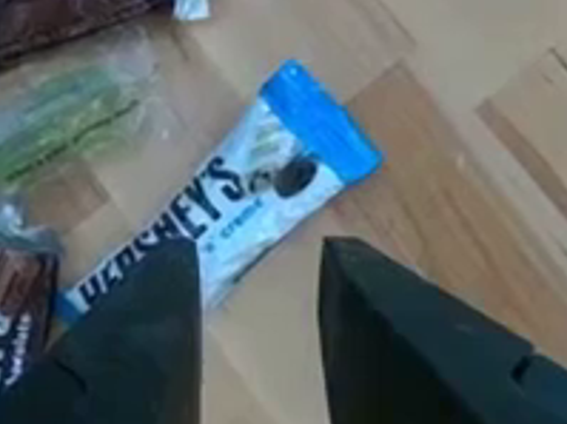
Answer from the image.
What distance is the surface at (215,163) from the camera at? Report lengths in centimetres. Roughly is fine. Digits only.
23
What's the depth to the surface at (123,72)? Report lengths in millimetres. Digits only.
246
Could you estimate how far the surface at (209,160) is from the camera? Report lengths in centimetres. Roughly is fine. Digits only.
23
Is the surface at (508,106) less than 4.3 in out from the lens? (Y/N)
N.
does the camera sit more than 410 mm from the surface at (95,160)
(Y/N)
N.
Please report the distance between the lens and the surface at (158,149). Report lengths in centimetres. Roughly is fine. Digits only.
25
